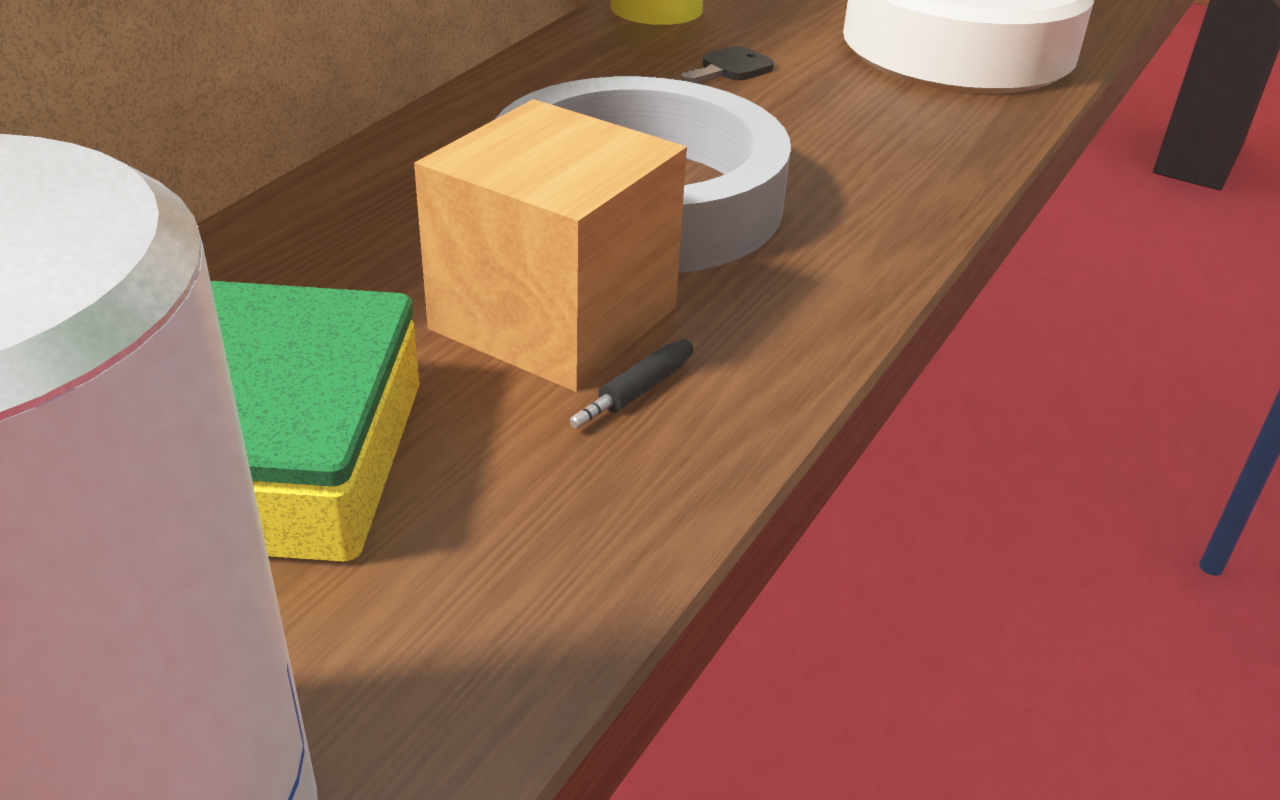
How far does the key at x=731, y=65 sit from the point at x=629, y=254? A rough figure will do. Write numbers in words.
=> Twenty-one centimetres.
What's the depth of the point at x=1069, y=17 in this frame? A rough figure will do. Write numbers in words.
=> Forty-eight centimetres.
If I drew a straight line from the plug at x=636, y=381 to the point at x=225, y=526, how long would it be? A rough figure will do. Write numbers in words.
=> Seventeen centimetres.
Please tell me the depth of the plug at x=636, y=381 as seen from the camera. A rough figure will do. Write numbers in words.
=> Thirty-one centimetres.
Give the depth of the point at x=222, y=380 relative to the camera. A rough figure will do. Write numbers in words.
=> Fifteen centimetres.
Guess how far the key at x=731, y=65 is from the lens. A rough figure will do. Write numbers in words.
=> Fifty centimetres.
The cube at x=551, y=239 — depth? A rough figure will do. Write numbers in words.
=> Twenty-nine centimetres.
